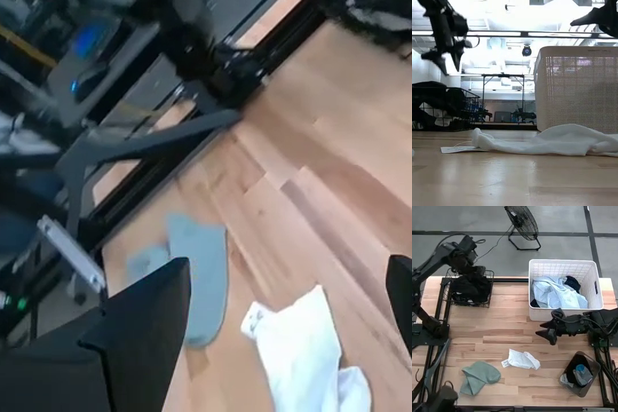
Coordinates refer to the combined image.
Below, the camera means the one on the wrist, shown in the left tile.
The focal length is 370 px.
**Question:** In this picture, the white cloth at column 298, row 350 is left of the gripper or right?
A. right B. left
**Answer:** A

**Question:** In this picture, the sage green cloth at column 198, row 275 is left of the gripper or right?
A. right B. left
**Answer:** B

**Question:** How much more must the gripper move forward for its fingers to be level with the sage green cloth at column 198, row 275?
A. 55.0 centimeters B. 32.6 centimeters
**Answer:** B

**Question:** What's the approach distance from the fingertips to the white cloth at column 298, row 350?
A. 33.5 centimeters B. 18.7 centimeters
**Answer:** B

